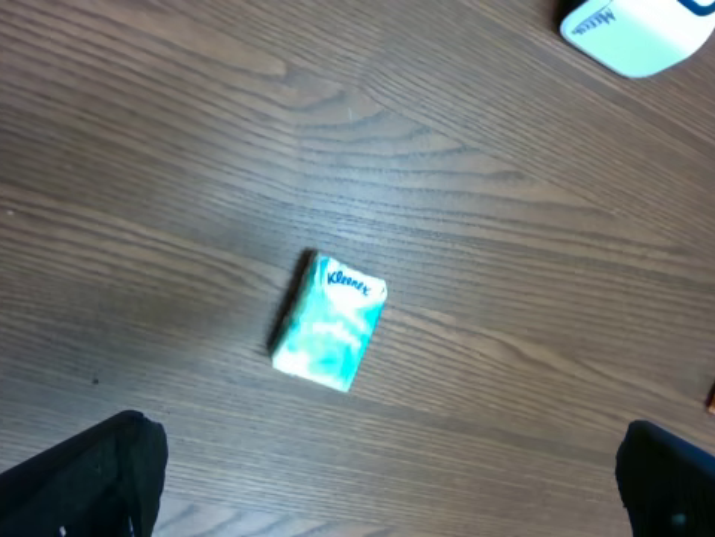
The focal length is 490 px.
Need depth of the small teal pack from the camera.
297 mm
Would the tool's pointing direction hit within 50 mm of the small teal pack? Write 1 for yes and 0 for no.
0
